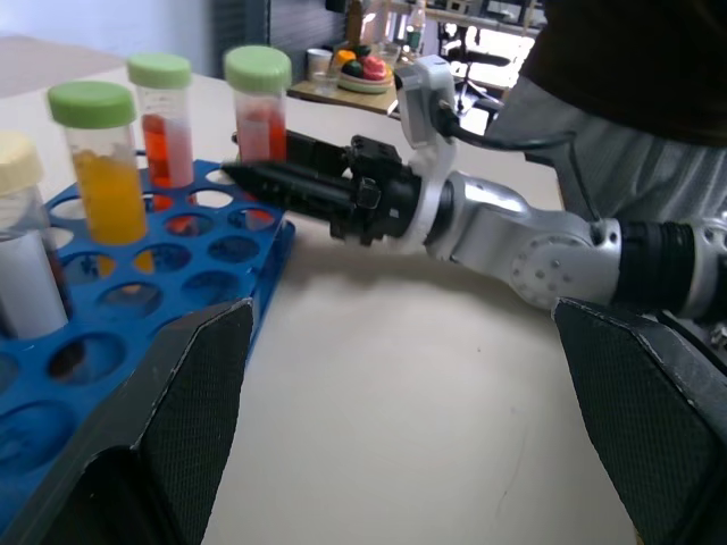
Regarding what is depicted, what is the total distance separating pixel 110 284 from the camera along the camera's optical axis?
212 mm

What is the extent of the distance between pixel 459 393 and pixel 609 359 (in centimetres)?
17.8

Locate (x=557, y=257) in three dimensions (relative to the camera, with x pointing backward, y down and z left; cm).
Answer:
(-27.4, -1.1, -11.8)

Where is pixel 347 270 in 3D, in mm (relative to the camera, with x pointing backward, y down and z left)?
(-321, -3, 12)

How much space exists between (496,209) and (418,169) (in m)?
0.054

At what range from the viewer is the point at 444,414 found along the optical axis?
237 millimetres

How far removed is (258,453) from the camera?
0.205m

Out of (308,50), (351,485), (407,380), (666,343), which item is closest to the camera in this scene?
(666,343)

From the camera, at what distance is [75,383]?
0.570ft

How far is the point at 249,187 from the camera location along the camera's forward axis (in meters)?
0.271

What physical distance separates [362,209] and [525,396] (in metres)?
0.145

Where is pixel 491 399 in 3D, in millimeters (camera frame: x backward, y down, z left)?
(-249, 69, -70)

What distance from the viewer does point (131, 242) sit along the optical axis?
24.3 cm

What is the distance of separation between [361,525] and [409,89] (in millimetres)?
219

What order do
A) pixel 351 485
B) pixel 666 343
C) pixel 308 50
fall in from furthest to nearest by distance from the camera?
pixel 308 50 > pixel 351 485 > pixel 666 343

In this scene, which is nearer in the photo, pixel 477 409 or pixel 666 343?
pixel 666 343

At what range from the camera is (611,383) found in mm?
78

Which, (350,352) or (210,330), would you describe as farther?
(350,352)

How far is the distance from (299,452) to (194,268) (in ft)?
0.344

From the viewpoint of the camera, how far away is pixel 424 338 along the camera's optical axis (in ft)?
0.915

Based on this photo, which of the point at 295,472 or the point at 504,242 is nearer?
the point at 295,472

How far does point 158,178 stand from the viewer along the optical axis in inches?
11.33

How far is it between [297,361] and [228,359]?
0.169 metres
